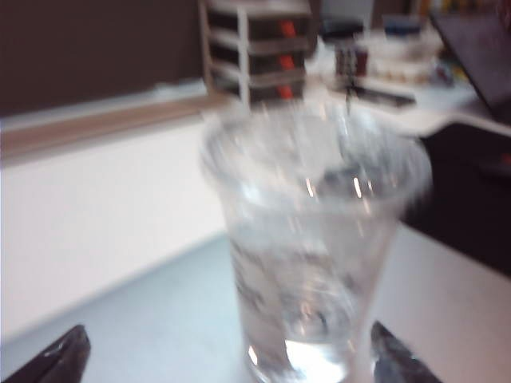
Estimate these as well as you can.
Work out how far left or right the blurred coffee cup @ column 311, row 239 is from the claw. Tell me briefly. Answer: From here, 1.1 inches to the right.
Would a 3.7 inches advance of the TCP along its approach vector fall short of the blurred coffee cup @ column 311, row 239? Answer: no
